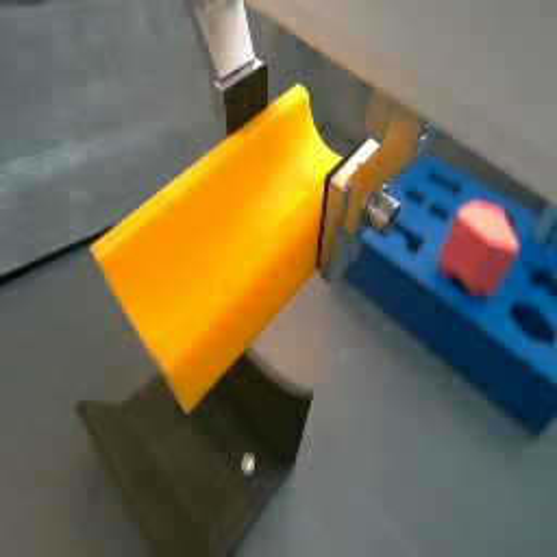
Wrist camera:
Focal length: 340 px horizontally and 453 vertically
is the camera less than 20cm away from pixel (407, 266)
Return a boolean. false
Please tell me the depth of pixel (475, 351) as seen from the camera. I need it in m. About 0.320m from the camera.
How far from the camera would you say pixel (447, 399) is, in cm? Looks like 32.0cm.
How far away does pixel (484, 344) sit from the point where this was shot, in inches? About 12.3in from the camera.
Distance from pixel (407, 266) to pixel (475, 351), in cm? I'd say 8.6cm.
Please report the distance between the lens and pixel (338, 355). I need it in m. Pixel (338, 355) sits about 0.334m away.
